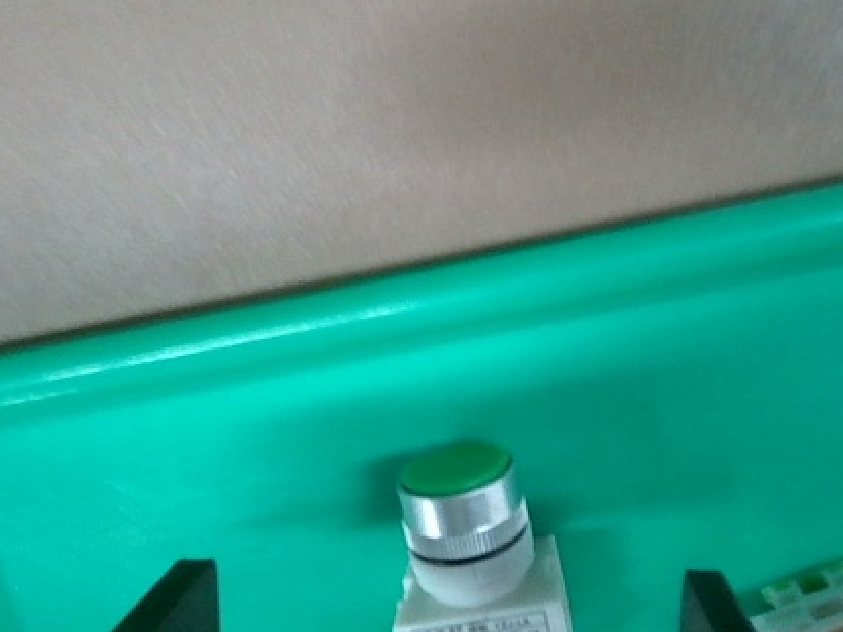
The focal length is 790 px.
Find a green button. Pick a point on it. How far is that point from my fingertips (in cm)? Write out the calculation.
Where the fingertips would meet: at (450, 613), depth ≈ 16.4 cm
Green button: at (460, 468), depth ≈ 17.4 cm
Forward = object depth - fingertip depth = 17.4 - 16.4 = 1.0 cm
Right of the fingertips ≈ 0.1 cm
Down from the fingertips ≈ -2.8 cm
Distance = sqrt(forward^2 + right^2 + down^2) = sqrt(1.0^2 + 0.1^2 + (-2.8)^2) = 3.0 cm
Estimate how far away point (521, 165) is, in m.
0.172
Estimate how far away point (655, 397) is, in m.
0.183
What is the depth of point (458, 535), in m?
0.164
